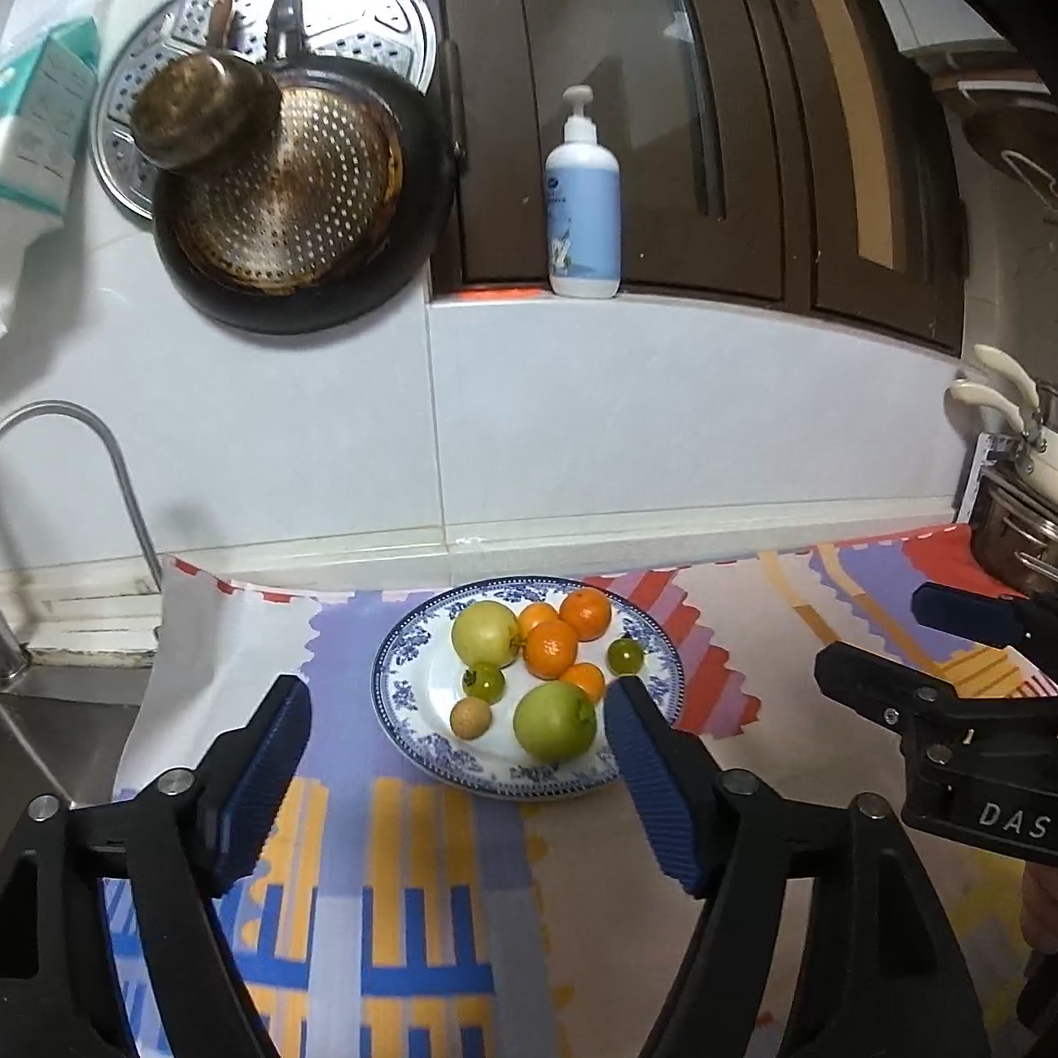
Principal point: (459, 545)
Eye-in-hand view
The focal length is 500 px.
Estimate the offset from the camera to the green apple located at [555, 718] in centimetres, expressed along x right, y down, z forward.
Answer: [5.4, 9.1, 26.0]
